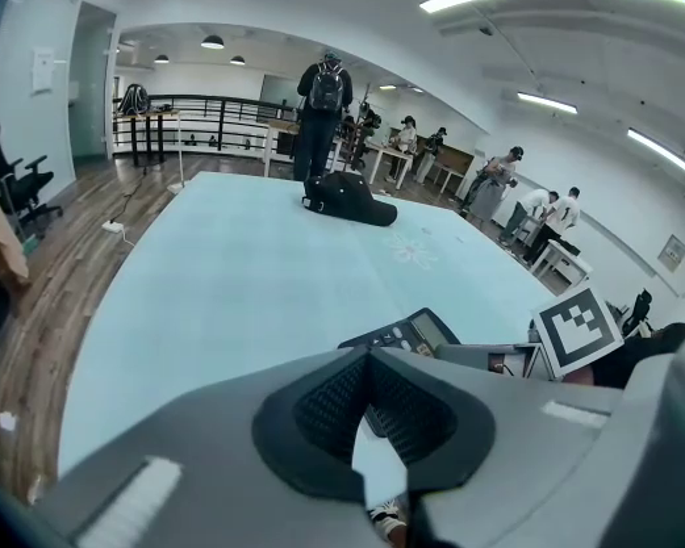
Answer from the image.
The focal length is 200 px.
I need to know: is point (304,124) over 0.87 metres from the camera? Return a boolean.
True
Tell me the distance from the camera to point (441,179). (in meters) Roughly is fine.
The range from the camera to point (441,179) is 5.3 metres.
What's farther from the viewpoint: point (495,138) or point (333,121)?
Out of point (495,138) and point (333,121), the one further from the camera is point (495,138).
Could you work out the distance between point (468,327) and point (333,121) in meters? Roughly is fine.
The 3D distance between point (468,327) and point (333,121) comes to 2.4 metres.
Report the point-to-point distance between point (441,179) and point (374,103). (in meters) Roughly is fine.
distance from point (441,179) to point (374,103) is roughly 3.7 metres
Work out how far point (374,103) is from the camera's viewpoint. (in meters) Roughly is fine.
Along the camera's viewing axis, point (374,103) is 5.4 metres out.
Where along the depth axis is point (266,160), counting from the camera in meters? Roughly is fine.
Looking through the camera, point (266,160) is about 2.3 metres away.
